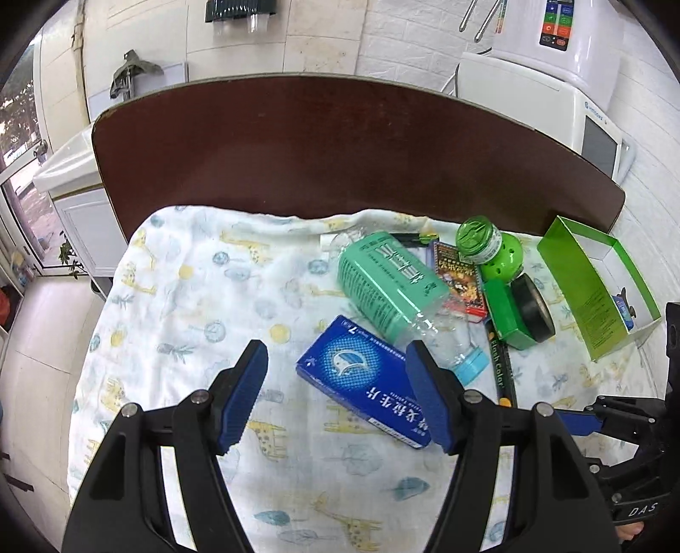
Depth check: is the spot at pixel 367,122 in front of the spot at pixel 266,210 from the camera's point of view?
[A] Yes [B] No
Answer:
A
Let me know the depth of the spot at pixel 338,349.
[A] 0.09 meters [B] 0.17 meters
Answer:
B
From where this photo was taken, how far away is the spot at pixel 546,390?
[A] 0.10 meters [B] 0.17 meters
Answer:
B
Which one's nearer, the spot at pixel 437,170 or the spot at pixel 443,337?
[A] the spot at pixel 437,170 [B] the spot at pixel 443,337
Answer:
B
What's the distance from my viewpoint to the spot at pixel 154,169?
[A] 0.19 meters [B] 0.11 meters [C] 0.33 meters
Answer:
A
